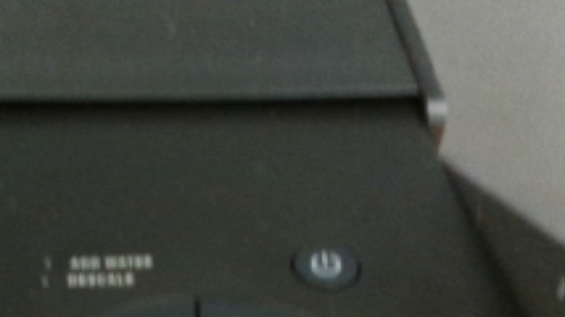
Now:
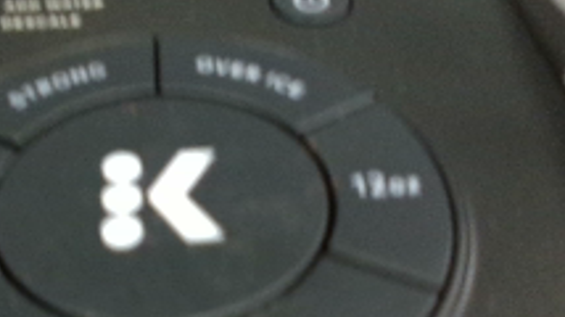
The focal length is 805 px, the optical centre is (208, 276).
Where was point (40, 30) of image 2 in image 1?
[100, 288]
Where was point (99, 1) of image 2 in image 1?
[148, 261]
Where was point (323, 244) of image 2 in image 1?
out of view
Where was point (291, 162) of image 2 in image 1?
out of view
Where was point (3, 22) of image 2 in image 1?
[70, 279]
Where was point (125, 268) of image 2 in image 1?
out of view
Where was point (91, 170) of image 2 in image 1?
out of view
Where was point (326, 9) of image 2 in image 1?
[338, 274]
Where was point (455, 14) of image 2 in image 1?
[447, 282]
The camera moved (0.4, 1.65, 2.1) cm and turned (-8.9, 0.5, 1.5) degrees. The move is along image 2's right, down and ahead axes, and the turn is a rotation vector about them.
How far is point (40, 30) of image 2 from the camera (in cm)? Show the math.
Same point in image 1: (100, 288)
Lens distortion: small
Corrected for the turn = (100, 288) rotated by (8.9, -0.5, -1.5) degrees = (90, 165)
Parallax in y = 165 - 30 = 135 px
Pixels from centre = 165 - 276 = -111 px
Depth = (focal length · move down - pixels from centre · move ahead) / parallax = (805 · 1.65 - (-111) · 2.1) / 135 = (1328.25 - (-233.1)) / 135 = 1561.35 / 135 = 11.6 cm
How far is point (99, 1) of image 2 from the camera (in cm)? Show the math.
Same point in image 1: (148, 261)
Lens distortion: small
Corrected for the turn = (148, 261) rotated by (8.9, -0.5, -1.5) degrees = (138, 136)
Parallax in y = 136 - 1 = 135 px
Pixels from centre = 136 - 276 = -140 px
Depth = (focal length · move down - pixels from centre · move ahead) / parallax = (805 · 1.65 - (-140) · 2.1) / 135 = (1328.25 - (-294)) / 135 = 1622.25 / 135 = 12.0 cm
